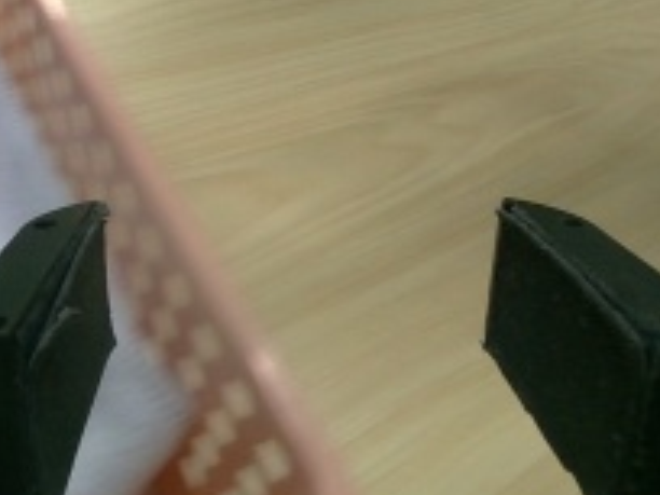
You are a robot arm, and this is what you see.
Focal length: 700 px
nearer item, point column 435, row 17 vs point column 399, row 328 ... Point column 399, row 328
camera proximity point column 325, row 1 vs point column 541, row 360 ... Point column 541, row 360
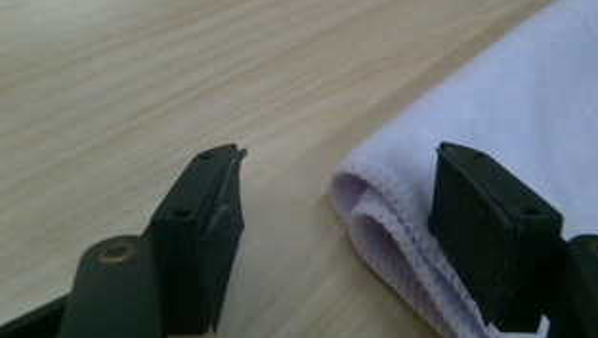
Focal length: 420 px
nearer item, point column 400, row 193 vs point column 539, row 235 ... Point column 539, row 235
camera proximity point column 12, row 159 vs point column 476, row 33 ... Point column 12, row 159
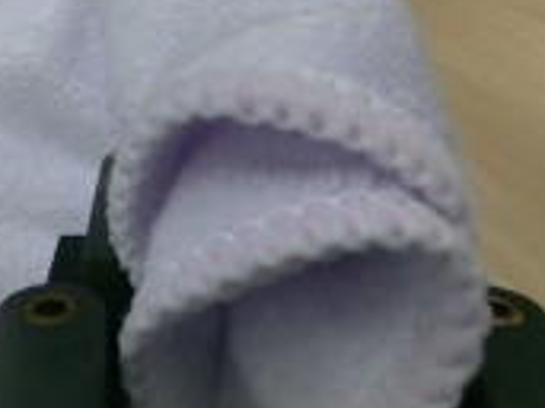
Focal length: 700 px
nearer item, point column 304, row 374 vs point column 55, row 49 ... Point column 304, row 374
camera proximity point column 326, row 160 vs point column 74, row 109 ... Point column 326, row 160
